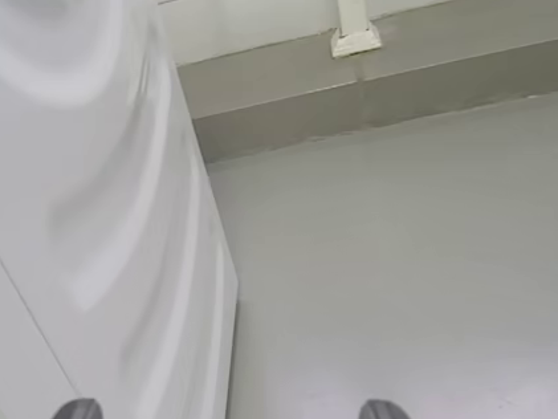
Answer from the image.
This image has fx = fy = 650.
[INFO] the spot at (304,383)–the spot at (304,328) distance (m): 0.083
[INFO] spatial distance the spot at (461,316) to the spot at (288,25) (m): 0.700
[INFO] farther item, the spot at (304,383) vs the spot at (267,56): spot at (267,56)
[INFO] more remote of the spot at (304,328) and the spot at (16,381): spot at (304,328)
